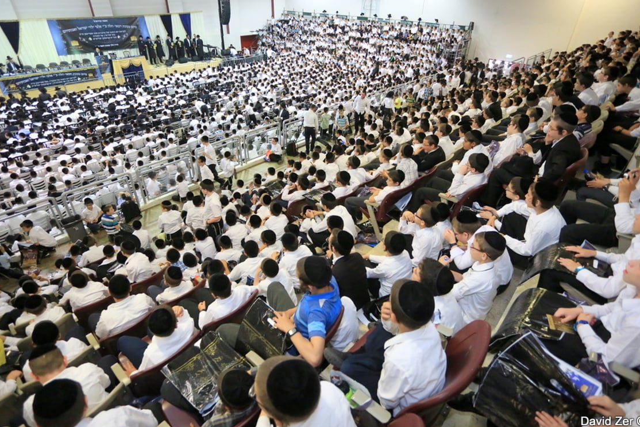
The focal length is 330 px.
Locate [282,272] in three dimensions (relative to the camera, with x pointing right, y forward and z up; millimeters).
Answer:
(-351, 3109, -553)

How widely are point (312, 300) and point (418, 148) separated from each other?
14.3ft

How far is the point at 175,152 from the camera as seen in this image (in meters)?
9.18

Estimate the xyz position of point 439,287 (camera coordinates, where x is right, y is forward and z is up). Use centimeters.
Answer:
(78, 219, -48)

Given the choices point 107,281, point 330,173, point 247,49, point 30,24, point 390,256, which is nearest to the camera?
point 390,256

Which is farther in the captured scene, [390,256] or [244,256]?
[244,256]

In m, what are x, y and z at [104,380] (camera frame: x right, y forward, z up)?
(-1.54, 2.38, -1.19)

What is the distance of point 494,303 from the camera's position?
304 centimetres

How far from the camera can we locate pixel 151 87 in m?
17.2

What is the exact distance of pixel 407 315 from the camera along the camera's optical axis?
1.71 meters

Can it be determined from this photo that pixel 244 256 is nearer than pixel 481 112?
Yes

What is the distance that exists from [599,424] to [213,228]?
504 centimetres

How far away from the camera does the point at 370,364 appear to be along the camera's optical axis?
1964 millimetres

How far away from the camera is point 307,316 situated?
2.18m

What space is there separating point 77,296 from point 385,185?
14.0ft

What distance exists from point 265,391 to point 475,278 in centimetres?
177

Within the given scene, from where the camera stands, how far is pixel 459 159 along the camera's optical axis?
551 cm

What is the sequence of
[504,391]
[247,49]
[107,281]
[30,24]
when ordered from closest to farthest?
[504,391]
[107,281]
[30,24]
[247,49]

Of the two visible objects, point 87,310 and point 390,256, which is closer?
point 390,256

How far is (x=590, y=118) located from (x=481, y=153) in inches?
61.5

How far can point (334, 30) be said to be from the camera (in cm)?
2516

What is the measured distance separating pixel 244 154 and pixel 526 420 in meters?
8.24

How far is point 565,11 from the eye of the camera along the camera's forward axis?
1518 cm
